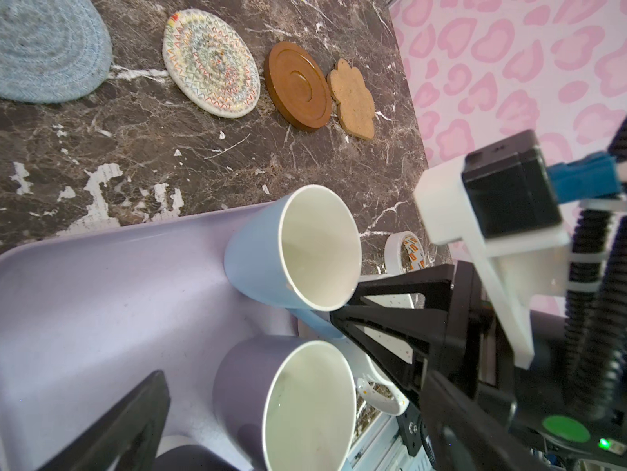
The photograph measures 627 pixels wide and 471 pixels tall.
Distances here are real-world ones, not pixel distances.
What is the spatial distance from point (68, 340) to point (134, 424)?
137mm

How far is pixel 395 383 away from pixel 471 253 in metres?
0.10

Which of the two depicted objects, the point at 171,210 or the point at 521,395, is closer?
the point at 521,395

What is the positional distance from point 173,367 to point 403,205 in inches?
17.36

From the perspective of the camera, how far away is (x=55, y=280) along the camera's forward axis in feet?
0.51

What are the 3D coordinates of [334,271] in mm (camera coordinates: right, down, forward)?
(16, 28, 221)

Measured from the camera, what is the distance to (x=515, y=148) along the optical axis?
0.10m

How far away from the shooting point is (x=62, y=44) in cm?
17.7

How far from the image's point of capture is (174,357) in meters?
0.20

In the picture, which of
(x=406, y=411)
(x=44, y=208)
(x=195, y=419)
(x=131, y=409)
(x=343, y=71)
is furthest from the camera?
(x=343, y=71)

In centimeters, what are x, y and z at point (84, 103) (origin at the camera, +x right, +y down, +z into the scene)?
(-17.4, -9.4, 18.5)

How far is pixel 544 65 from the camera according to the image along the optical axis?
53.9 centimetres

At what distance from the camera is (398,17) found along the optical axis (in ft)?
2.24

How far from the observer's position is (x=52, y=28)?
17.4 centimetres

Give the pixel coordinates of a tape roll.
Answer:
(406, 253)

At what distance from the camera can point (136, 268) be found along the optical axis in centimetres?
19.0

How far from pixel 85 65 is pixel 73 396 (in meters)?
0.22

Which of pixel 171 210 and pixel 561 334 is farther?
pixel 171 210
